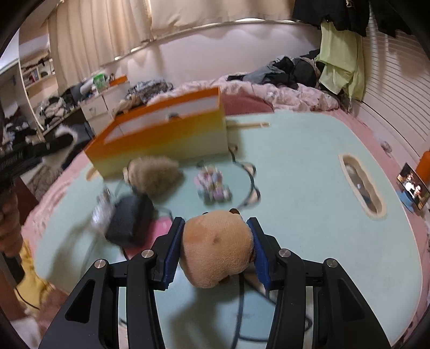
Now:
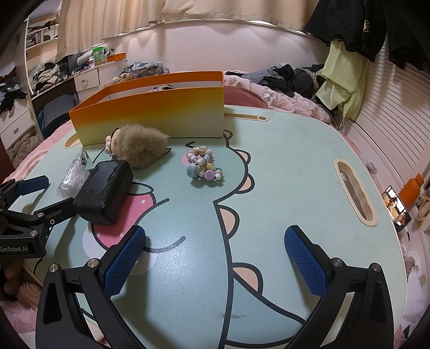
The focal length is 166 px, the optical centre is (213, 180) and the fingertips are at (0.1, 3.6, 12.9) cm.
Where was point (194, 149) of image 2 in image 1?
[203, 169]
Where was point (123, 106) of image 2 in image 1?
[133, 139]
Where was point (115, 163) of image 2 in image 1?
[135, 196]
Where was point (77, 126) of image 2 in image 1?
[94, 161]
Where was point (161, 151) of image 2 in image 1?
[174, 176]
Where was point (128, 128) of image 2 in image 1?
[141, 163]
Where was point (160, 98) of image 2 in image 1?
[165, 128]
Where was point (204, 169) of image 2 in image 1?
[213, 189]
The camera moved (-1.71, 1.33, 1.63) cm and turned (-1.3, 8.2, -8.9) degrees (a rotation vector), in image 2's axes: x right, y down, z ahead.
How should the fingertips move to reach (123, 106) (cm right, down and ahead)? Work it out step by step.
Match in image 1: (133, 139)
Lens distortion: too large to triangulate
Depth ≈ 16.9 cm
Right of the camera ≈ -11.2 cm
Down from the camera ≈ -9.2 cm
Offset = (right, down, depth) - fingertips = (-11.2, -9.2, 16.9) - (0.1, 3.6, 12.9) = (-11.3, -12.8, 4.0) cm
Is that point where the fingertips would close? no
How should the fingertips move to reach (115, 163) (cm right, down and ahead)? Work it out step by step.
Match in image 1: (135, 196)
Lens distortion: too large to triangulate
Depth ≈ 12.7 cm
Right of the camera ≈ -8.7 cm
Down from the camera ≈ -1.5 cm
Offset = (right, down, depth) - fingertips = (-8.7, -1.5, 12.7) - (0.1, 3.6, 12.9) = (-8.8, -5.1, -0.2) cm
Is that point where the fingertips would close? no
